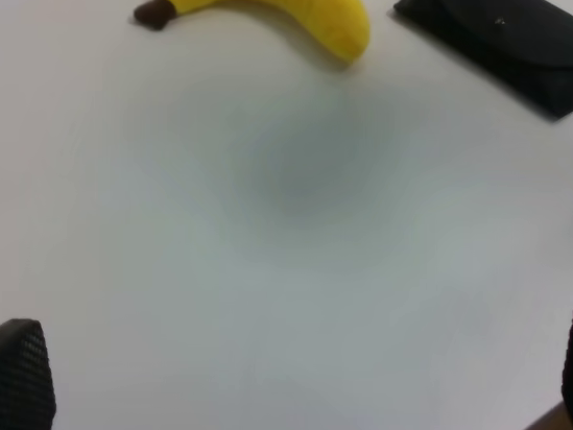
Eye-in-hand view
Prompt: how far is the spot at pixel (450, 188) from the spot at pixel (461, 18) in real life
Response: 14.0 cm

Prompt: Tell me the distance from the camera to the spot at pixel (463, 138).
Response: 46.9 cm

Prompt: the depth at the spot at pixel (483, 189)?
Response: 44.5 cm

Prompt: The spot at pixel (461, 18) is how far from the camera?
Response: 48.7 cm

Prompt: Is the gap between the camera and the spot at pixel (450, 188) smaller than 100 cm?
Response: yep

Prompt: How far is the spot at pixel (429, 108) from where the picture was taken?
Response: 48.3 cm

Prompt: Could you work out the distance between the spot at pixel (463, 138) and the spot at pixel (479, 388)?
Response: 18.6 cm

